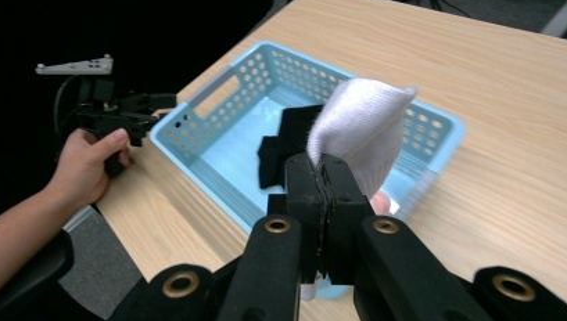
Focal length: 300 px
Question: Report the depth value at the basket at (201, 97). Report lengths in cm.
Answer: 39.8

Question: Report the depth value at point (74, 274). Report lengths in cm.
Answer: 109.3

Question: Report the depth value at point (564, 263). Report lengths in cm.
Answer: 27.1

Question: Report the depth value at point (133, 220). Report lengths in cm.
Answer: 40.8

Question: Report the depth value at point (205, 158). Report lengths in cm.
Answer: 43.6

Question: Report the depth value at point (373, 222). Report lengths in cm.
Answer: 7.2

